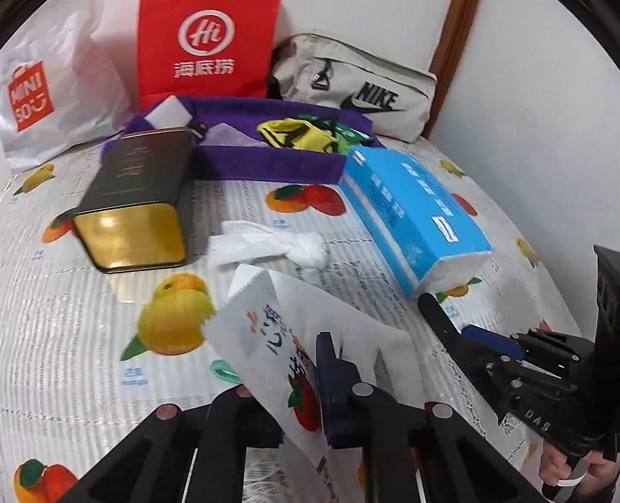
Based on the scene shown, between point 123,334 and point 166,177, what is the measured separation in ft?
0.352

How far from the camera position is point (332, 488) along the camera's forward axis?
3.87 inches

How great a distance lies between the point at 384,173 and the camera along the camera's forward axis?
0.743 feet

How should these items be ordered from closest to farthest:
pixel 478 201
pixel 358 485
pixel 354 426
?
pixel 354 426 < pixel 358 485 < pixel 478 201

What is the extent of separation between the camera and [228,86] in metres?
0.365

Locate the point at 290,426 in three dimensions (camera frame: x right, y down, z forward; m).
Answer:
(-0.006, 0.054, 0.068)

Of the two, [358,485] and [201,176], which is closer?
[358,485]

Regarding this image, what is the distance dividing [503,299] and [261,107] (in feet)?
1.473

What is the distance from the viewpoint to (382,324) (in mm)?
173

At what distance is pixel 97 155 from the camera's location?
0.856ft

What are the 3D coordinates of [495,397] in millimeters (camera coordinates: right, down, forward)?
(139, 103, 134)

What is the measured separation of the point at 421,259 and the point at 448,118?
2.211ft

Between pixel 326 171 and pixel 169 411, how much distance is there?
26.8 centimetres

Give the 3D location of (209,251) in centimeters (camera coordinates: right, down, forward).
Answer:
(-7.1, 0.0, 17.6)

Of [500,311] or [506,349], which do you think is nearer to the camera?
[506,349]

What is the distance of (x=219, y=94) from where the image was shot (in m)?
0.369

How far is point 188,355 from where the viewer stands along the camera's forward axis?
13.6 centimetres

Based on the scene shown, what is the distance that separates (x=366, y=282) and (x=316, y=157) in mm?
144

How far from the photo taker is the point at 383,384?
146mm

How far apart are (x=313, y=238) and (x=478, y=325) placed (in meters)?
0.174

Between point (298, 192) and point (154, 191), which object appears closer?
point (154, 191)

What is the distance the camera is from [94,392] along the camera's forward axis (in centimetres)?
9.9

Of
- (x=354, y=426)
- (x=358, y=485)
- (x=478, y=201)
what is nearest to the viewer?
(x=354, y=426)
